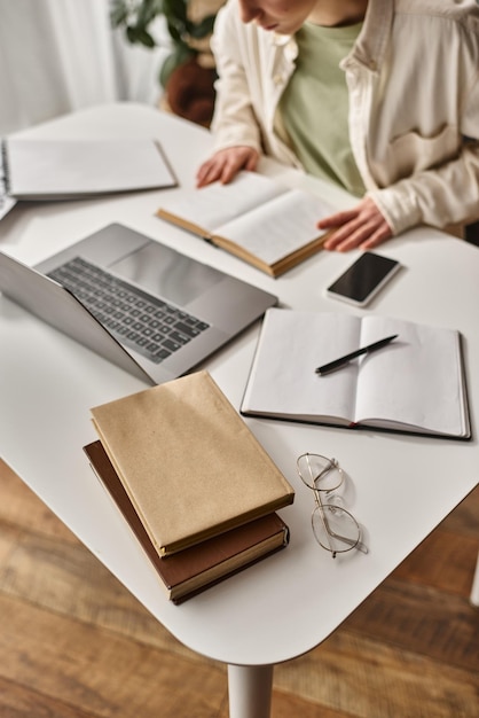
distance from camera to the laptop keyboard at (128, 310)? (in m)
1.51 m.
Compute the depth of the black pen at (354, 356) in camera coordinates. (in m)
1.41 m.
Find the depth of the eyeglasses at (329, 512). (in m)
1.25 m.
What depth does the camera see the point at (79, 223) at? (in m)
1.72 m.
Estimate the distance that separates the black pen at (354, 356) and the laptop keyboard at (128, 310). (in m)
0.33 m.
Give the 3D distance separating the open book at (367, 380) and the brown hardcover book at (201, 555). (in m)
0.34 m.
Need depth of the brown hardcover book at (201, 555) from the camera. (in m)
1.18 m.
